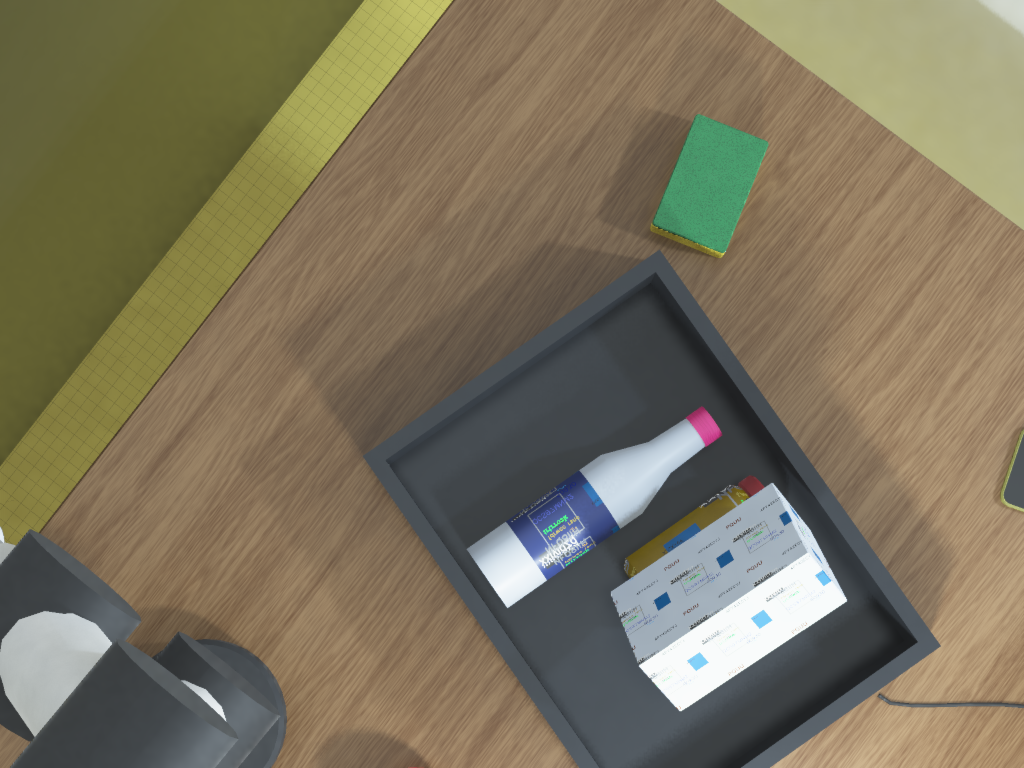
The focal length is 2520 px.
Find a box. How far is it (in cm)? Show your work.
Pixel: (726, 597)
Edge pixels: (636, 656), (814, 538)
Apparent span = sqrt((814 - 636)^2 + (656 - 538)^2) = 214 px
True span: about 17.1 cm
Distance from the camera = focal length * true span / apparent span = 2520 * 17.1 / 214 = 201.4 cm
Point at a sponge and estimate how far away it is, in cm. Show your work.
Pixel: (709, 186)
Edge pixels: (686, 244), (732, 128)
Apparent span = sqrt((732 - 686)^2 + (244 - 128)^2) = 125 px
True span: about 10.7 cm
Distance from the camera = focal length * true span / apparent span = 2520 * 10.7 / 125 = 215.7 cm
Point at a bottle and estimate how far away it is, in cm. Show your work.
Pixel: (585, 509)
Edge pixels: (487, 578), (713, 420)
Apparent span = sqrt((713 - 487)^2 + (578 - 420)^2) = 276 px
True span: about 23.1 cm
Distance from the camera = focal length * true span / apparent span = 2520 * 23.1 / 276 = 210.9 cm
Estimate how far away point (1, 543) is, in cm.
184.7
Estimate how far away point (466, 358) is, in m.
2.164
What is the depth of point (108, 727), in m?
1.616
